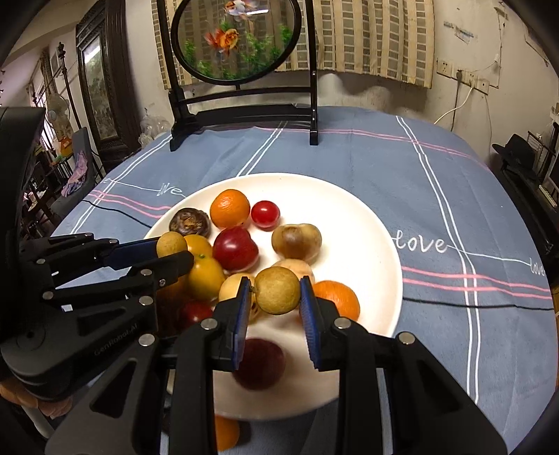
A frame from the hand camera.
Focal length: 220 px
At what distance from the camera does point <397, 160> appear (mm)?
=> 320 mm
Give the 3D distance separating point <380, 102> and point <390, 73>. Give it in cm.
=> 23.2 cm
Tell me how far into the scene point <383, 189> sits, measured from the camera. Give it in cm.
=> 27.4 cm
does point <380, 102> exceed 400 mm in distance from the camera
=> yes
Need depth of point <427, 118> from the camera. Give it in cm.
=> 77.4 cm
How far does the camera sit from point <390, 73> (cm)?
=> 61.2 cm
